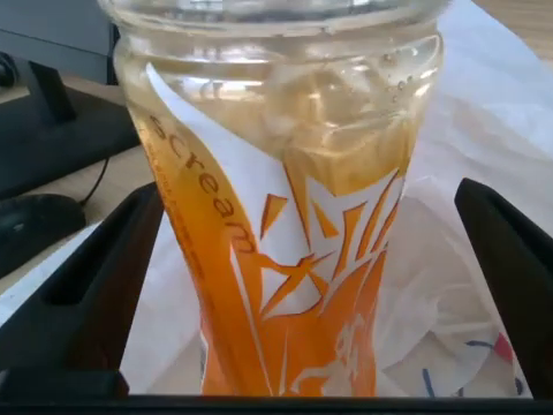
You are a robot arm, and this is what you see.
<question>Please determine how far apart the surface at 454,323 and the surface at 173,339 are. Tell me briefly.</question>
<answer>Close to 13.6 cm.</answer>
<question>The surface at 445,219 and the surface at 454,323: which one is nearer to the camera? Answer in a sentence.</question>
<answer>The surface at 454,323 is in front.</answer>
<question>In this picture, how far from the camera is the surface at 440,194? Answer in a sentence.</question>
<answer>It's about 20.9 cm away.</answer>
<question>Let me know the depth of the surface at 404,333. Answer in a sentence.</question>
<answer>It's 18.6 cm away.</answer>
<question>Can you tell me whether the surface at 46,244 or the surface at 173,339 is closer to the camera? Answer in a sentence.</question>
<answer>The surface at 173,339 is closest.</answer>
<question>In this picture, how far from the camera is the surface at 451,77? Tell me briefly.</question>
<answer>13.7 cm.</answer>
